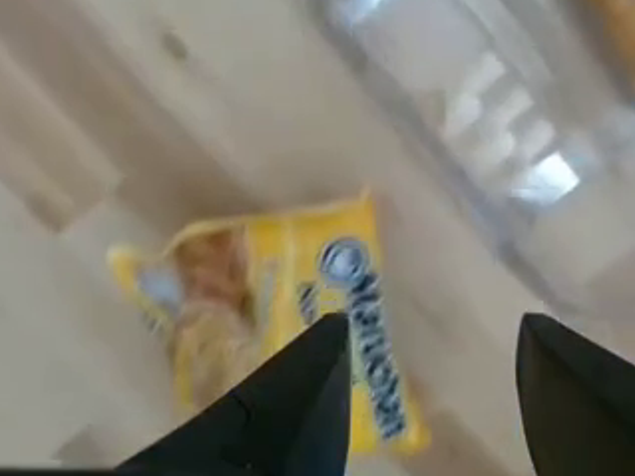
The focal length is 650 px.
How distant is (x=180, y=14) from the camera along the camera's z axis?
0.29 metres

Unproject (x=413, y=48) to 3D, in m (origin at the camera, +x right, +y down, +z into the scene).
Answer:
(0.044, -0.086, 0.290)

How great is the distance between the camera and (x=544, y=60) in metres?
0.29

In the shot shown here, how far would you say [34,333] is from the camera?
33.0 cm

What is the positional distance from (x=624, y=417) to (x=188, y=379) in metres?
0.25

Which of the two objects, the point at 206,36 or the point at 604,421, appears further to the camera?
the point at 206,36

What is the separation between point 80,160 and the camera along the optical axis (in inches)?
12.10

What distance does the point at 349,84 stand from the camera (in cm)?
29.5

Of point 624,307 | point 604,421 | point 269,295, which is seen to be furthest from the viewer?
point 624,307

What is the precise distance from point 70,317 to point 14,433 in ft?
0.24

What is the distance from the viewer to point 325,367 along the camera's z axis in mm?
83

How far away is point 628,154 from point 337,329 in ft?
0.84

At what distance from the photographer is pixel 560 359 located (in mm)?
82

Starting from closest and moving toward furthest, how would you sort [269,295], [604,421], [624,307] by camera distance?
1. [604,421]
2. [269,295]
3. [624,307]

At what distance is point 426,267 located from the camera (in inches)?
12.50

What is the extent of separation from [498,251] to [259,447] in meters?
0.27

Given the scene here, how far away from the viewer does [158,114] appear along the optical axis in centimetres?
30.1

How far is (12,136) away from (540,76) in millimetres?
244

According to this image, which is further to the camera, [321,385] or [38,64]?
[38,64]

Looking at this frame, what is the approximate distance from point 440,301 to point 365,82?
4.51 inches

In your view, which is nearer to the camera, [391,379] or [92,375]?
[391,379]

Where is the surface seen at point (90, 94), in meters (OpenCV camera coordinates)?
(-0.101, -0.065, 0.299)

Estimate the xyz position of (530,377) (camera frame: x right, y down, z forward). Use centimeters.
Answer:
(3.2, 2.1, 9.3)
